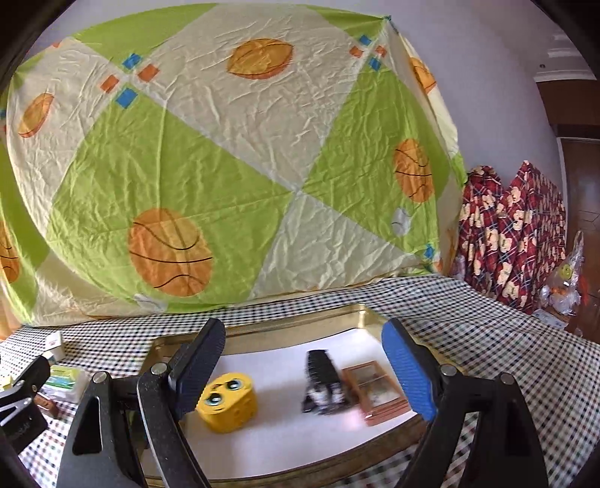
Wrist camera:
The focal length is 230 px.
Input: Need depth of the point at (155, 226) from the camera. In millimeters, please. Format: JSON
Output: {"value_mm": 329}
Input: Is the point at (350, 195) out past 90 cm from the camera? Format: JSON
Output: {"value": false}
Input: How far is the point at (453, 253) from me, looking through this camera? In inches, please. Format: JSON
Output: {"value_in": 24.2}
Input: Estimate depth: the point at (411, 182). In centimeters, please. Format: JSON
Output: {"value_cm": 48.4}
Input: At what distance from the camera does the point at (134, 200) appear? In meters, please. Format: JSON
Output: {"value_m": 0.305}
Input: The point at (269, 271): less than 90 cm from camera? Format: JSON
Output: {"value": true}
